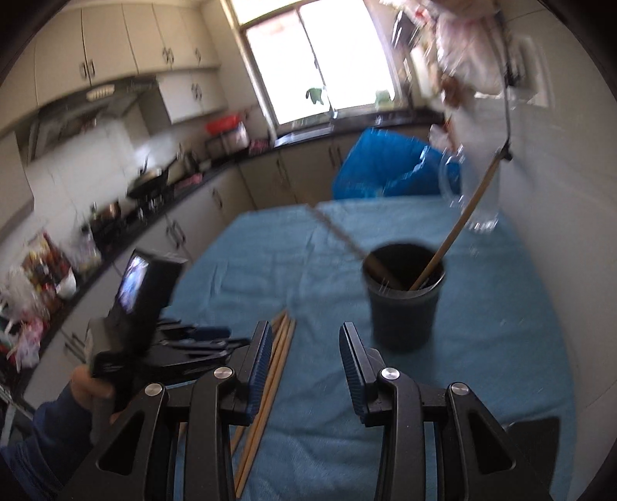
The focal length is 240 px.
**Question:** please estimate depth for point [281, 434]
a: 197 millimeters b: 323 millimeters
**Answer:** a

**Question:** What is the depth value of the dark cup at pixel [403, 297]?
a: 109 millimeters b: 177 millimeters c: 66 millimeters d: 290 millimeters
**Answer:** b

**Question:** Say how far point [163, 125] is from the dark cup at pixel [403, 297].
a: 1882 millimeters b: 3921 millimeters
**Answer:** a

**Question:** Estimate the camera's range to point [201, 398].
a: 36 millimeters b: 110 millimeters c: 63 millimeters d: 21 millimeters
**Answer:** c

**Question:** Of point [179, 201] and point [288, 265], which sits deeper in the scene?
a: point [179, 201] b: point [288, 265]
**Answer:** a

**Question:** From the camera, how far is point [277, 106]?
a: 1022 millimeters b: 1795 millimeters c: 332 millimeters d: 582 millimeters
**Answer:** b

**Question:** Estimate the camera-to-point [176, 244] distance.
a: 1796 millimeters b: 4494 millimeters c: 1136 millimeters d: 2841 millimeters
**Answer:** c

